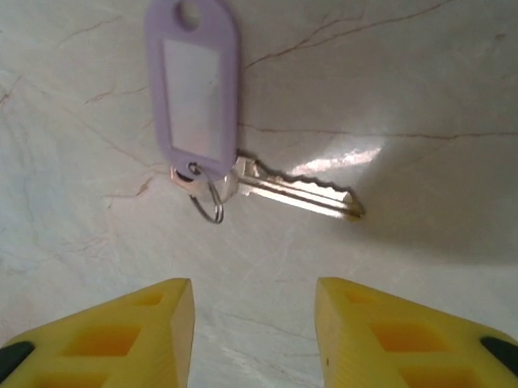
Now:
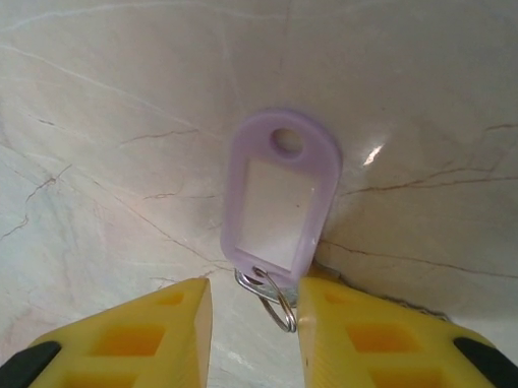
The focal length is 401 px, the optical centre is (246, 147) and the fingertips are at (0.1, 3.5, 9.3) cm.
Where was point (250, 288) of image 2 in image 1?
[185, 189]
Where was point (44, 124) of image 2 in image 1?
out of view
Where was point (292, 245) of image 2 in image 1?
[215, 132]
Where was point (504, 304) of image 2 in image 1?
[393, 168]
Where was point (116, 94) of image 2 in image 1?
out of view
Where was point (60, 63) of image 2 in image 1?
out of view
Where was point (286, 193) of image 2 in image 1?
[200, 74]
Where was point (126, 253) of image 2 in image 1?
[77, 171]
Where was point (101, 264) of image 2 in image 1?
[57, 189]
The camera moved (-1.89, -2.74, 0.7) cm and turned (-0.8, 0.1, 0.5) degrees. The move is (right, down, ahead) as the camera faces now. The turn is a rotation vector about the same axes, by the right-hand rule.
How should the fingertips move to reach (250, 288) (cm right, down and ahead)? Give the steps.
Same point in image 1: (185, 189)
Lens distortion: small
With the camera's turn undone = (185, 189) rotated by (0.8, -0.1, -0.5) degrees = (185, 184)
Disparity in y = 184 - 288 = -104 px
Pixels from centre = 184 - 147 = 37 px
Depth = (focal length * move down - pixels from centre * move ahead) / disparity = (401 * (-2.74) - 37 * 0.7) / (-104) = (-1098.74 - 25.9) / (-104) = -1124.64 / (-104) = 10.8 cm
Right of the camera = (x - centre x) * depth / focal length = (250 - 246) * 10.8 / 401 = 0.1 cm
Down from the camera = (y - centre y) * depth / focal length = (288 - 147) * 10.8 / 401 = 3.8 cm
From the fingertips = (right, down, depth) - fingertips = (0.1, 3.8, 10.8) - (0.1, 3.5, 9.3) = (0.0, 0.3, 1.5) cm
Between the fingers? maybe
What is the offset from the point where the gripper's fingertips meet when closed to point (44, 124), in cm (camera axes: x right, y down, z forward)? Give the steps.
Same point in image 1: out of view, so can't triangulate
Estimated depth: about 10.5 cm
Right of the camera = (x - centre x) * depth / focal length = (44 - 246) * 10.5 / 401 = -5.3 cm
Down from the camera = (y - centre y) * depth / focal length = (124 - 147) * 10.5 / 401 = -0.6 cm
From the fingertips = (right, down, depth) - fingertips = (-5.3, -0.6, 10.5) - (0.1, 3.5, 9.3) = (-5.4, -4.1, 1.2) cm
Between the fingers? no
